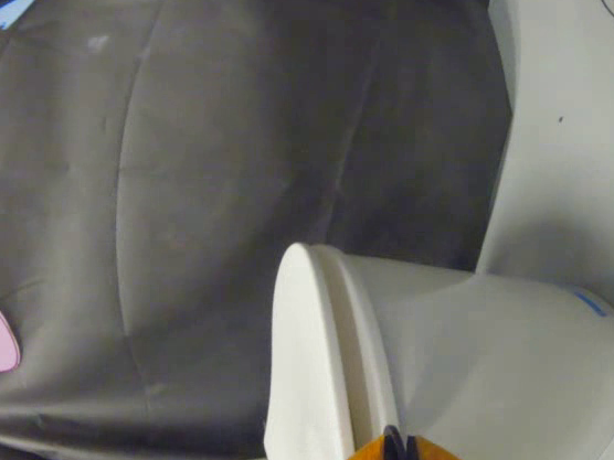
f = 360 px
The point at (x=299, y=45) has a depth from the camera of 406 millimeters.
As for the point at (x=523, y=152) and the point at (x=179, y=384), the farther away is the point at (x=179, y=384).
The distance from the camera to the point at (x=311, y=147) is 453 millimeters.
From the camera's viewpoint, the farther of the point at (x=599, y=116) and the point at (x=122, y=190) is the point at (x=122, y=190).
